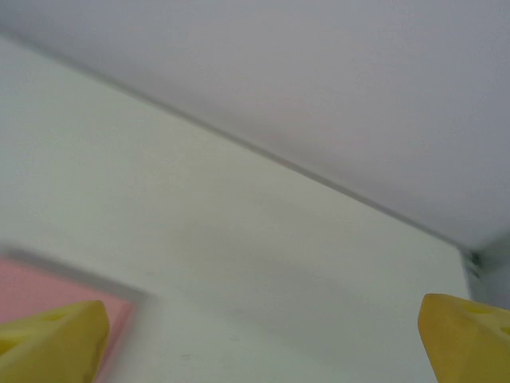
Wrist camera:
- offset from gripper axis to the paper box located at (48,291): left by 20 centimetres; down by 15 centimetres
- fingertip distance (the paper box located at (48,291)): 30 centimetres
